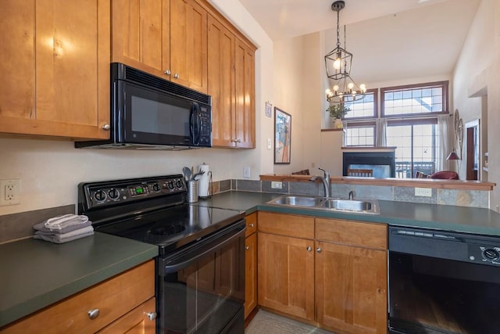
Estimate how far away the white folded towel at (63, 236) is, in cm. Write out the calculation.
Edges: (33, 238), (93, 231)
True size ≈ 26.6 cm
Size in pixels = sqrt((93 - 33)^2 + (238 - 231)^2) = 60 px
Focal length ≈ 250 px
Distance = focal length * true size / size in pixels = 250 * 26.6 / 60 = 110.8 cm
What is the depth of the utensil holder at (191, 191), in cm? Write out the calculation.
Edges: (192, 179), (193, 203)
True size ≈ 18.9 cm
Size in pixels = sqrt((193 - 192)^2 + (203 - 179)^2) = 24 px
Distance = focal length * true size / size in pixels = 250 * 18.9 / 24 = 196.9 cm
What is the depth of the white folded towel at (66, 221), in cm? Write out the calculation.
Edges: (44, 227), (87, 216)
True size ≈ 19.9 cm
Size in pixels = sqrt((87 - 44)^2 + (227 - 216)^2) = 44 px
Distance = focal length * true size / size in pixels = 250 * 19.9 / 44 = 113.1 cm
